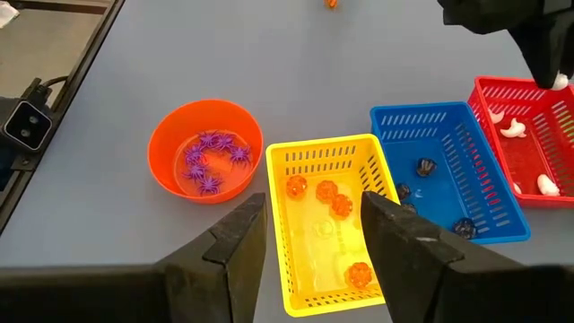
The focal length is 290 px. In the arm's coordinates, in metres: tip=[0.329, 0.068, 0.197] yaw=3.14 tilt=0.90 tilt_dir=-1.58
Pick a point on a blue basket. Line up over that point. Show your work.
Blue basket: at (433, 131)
Going straight down, the gripper lands at: (295, 286)
Offset right in the picture ≈ 0.168 m
Offset up in the picture ≈ 0.171 m
Picture right, in the arm's axes = (cos(yaw), sin(yaw)) = (cos(3.14), sin(3.14)) = (-1.000, 0.002)
Picture up, in the arm's axes = (-sin(yaw), cos(yaw)) = (-0.002, -1.000)
Move = offset right · picture right + offset up · picture up = 0.168 · (-1.000, 0.002) + 0.171 · (-0.002, -1.000) = (-0.168, -0.171) m
Goal = tip + move = (0.329, 0.068) + (-0.168, -0.171) = (0.161, -0.103) m
Length of the move = √((-0.168)² + (-0.171)²) = 0.240 m
Lined up already (within 0.02 m)? 0.240 ≥ 0.02, so no
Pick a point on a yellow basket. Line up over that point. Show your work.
Yellow basket: at (321, 247)
Going straight down, the gripper lands at: (295, 286)
Offset right in the picture ≈ 0.027 m
Offset up in the picture ≈ 0.038 m
Picture right, in the arm's axes = (cos(yaw), sin(yaw)) = (cos(3.14), sin(3.14)) = (-1.000, 0.002)
Picture up, in the arm's axes = (-sin(yaw), cos(yaw)) = (-0.002, -1.000)
Move = offset right · picture right + offset up · picture up = 0.027 · (-1.000, 0.002) + 0.038 · (-0.002, -1.000) = (-0.027, -0.038) m
Goal = tip + move = (0.329, 0.068) + (-0.027, -0.038) = (0.302, 0.030) m
Length of the move = √((-0.027)² + (-0.038)²) = 0.047 m
Lined up already (within 0.02 m)? 0.047 ≥ 0.02, so no
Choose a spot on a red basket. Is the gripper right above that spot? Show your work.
Red basket: at (534, 155)
Going straight down, the gripper lands at: (295, 286)
Offset right in the picture ≈ 0.294 m
Offset up in the picture ≈ 0.147 m
Picture right, in the arm's axes = (cos(yaw), sin(yaw)) = (cos(3.14), sin(3.14)) = (-1.000, 0.002)
Picture up, in the arm's axes = (-sin(yaw), cos(yaw)) = (-0.002, -1.000)
Move = offset right · picture right + offset up · picture up = 0.294 · (-1.000, 0.002) + 0.147 · (-0.002, -1.000) = (-0.294, -0.146) m
Goal = tip + move = (0.329, 0.068) + (-0.294, -0.146) = (0.035, -0.078) m
Length of the move = √((-0.294)² + (-0.146)²) = 0.328 m
Lined up (within 0.02 m)? 0.328 ≥ 0.02, so no
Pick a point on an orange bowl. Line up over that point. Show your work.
Orange bowl: at (204, 116)
Going straight down, the gripper lands at: (295, 286)
Offset right in the picture ≈ -0.104 m
Offset up in the picture ≈ 0.181 m
Picture right, in the arm's axes = (cos(yaw), sin(yaw)) = (cos(3.14), sin(3.14)) = (-1.000, 0.002)
Picture up, in the arm's axes = (-sin(yaw), cos(yaw)) = (-0.002, -1.000)
Move = offset right · picture right + offset up · picture up = -0.104 · (-1.000, 0.002) + 0.181 · (-0.002, -1.000) = (0.104, -0.181) m
Goal = tip + move = (0.329, 0.068) + (0.104, -0.181) = (0.433, -0.113) m
Length of the move = √(0.104² + (-0.181)²) = 0.209 m
Lined up already (within 0.02 m)? 0.209 ≥ 0.02, so no
